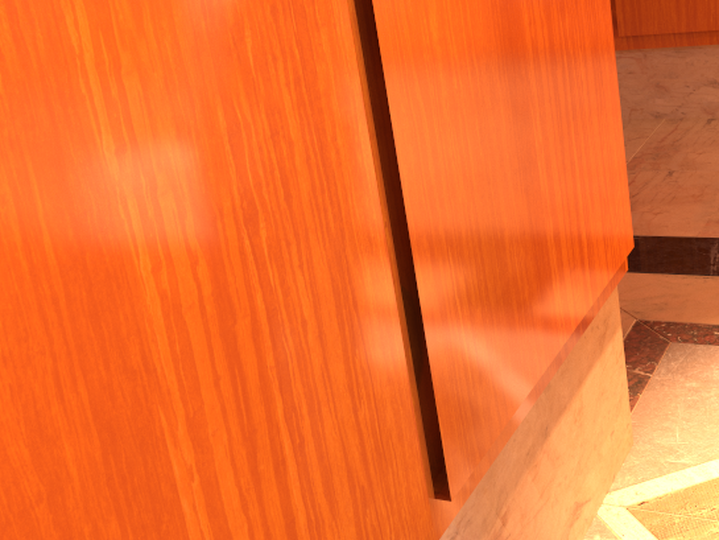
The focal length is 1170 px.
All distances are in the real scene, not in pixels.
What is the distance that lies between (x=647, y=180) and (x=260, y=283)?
2548 mm

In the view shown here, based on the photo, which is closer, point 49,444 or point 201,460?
point 49,444

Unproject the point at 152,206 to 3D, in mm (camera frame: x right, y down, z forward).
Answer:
(-150, -46, 839)

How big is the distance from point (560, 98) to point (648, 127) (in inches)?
91.8

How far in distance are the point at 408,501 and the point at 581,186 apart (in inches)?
25.0

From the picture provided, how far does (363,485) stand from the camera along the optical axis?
1.14m

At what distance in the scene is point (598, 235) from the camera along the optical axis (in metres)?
1.75

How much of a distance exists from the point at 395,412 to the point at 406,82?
33 cm

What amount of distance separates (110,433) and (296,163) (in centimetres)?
31

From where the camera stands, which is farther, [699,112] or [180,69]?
[699,112]

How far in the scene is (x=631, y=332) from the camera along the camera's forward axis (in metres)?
2.47

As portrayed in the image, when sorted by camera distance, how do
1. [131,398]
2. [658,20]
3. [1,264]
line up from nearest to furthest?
[1,264] < [131,398] < [658,20]

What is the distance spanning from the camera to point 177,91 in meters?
0.86

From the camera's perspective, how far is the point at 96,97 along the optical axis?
2.57ft

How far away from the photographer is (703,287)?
2.62m

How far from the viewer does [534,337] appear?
153 cm

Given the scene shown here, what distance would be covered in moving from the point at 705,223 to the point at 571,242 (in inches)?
56.5

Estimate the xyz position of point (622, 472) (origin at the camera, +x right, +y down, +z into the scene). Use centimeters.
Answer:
(44, 33, 200)

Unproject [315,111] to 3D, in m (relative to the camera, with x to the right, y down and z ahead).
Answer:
(-0.04, -0.14, 1.03)

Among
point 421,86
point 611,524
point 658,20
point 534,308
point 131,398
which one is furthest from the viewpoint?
point 658,20

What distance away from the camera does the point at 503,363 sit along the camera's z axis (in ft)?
4.73

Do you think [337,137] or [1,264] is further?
[337,137]

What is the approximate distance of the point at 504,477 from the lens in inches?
61.3
